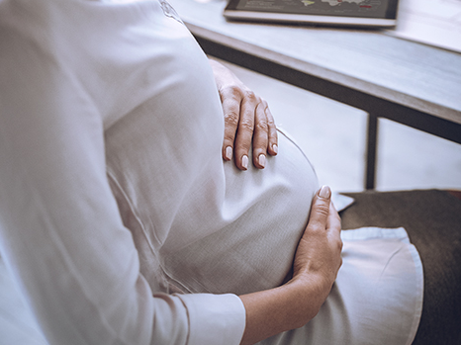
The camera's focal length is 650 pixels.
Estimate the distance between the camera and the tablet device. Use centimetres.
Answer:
90.6 centimetres
